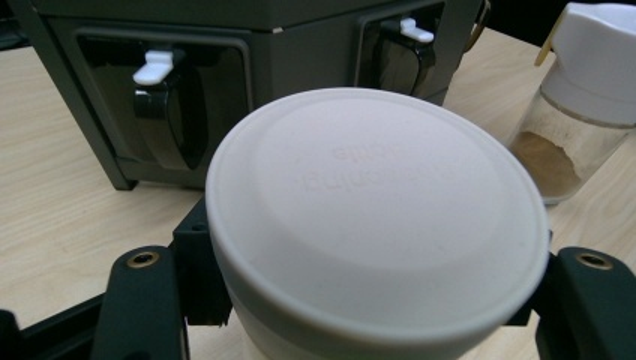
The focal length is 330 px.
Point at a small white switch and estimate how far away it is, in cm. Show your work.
Position in the image: (158, 68)
Endpoints: (143, 67), (173, 67)
Span in pixels = 173 - 143 = 30 px
Physical span: about 1.4 cm
Depth = focal length * physical span / span in pixels = 330 * 1.4 / 30 = 15.4 cm
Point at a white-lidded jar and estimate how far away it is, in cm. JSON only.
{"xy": [378, 221], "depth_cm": 6.8}
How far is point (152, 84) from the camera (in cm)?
14.8
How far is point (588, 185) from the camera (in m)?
0.265
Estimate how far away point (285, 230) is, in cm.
6.5
